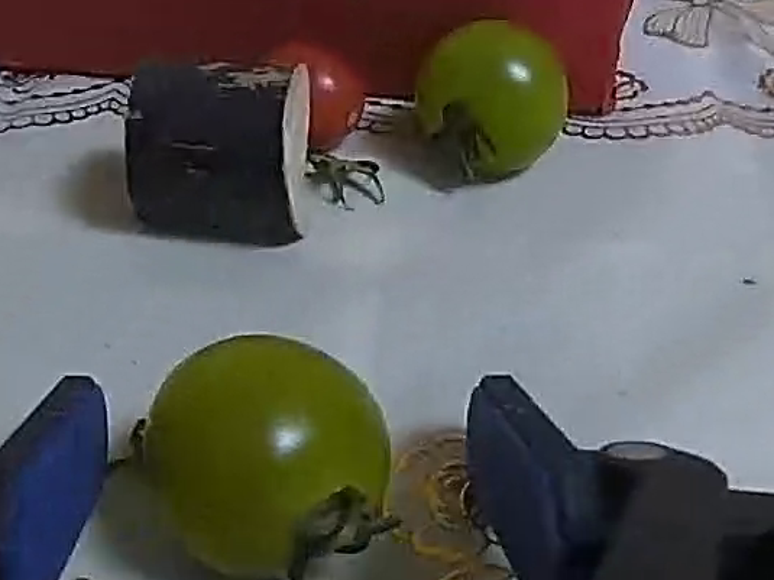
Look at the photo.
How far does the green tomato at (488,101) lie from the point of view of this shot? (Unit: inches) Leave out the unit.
9.0
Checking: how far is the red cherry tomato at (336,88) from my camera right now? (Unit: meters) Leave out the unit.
0.241
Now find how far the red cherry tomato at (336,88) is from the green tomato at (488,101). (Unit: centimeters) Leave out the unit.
3.4
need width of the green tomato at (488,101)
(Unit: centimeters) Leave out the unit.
3.5
